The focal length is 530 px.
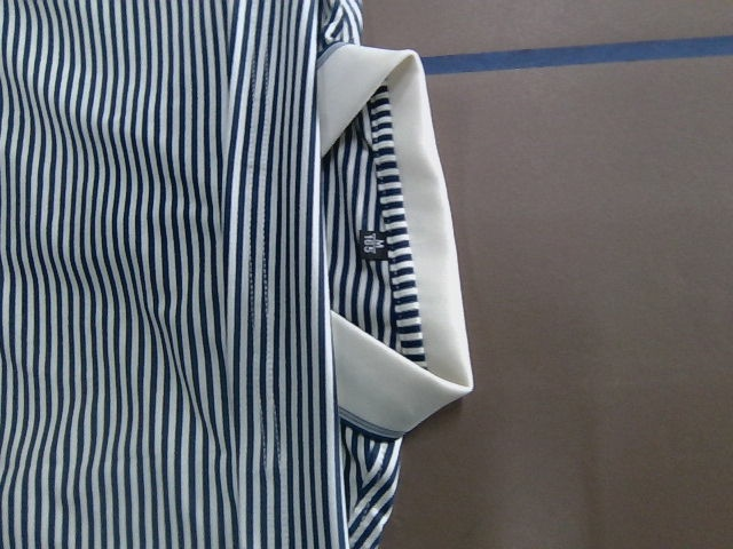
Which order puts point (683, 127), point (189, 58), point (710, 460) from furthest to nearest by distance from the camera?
1. point (189, 58)
2. point (683, 127)
3. point (710, 460)

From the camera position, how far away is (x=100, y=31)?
0.283 metres

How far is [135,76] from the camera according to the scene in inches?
10.94

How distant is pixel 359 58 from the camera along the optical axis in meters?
0.257

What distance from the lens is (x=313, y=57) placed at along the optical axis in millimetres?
259

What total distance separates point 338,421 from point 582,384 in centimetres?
11.0

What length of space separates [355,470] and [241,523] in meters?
0.055

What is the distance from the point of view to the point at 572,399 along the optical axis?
237 millimetres

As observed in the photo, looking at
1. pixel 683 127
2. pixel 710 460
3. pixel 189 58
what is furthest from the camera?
pixel 189 58

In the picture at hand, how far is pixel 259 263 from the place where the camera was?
0.249 metres

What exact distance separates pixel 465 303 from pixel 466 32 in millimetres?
137

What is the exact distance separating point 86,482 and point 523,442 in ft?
0.666

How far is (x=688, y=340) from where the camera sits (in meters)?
0.235

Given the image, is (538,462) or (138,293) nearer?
(538,462)

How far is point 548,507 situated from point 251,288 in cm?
16.5

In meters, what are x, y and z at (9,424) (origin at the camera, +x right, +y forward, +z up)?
(-0.177, 0.260, -0.075)

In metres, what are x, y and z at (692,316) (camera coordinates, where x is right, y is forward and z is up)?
(0.145, 0.237, -0.019)

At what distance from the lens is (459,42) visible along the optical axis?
26.6 centimetres

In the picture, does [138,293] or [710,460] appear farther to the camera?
[138,293]

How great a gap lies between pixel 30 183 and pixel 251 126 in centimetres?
12.1

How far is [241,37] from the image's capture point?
0.879 feet

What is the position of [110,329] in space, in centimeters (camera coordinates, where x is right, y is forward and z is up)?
(-12.7, 26.1, -2.8)

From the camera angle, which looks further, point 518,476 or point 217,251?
point 217,251
